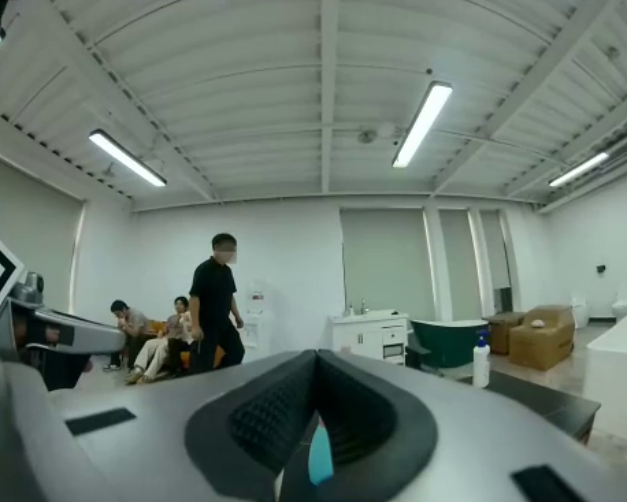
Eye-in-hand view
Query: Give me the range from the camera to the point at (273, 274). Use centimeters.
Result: ~311.4 cm
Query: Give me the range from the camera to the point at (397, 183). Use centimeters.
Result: ~309.3 cm
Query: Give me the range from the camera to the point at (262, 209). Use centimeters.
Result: ~334.4 cm
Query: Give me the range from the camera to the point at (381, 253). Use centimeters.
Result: ~318.9 cm
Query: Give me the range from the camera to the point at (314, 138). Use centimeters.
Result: ~222.4 cm
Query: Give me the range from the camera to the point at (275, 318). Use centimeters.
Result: ~297.1 cm
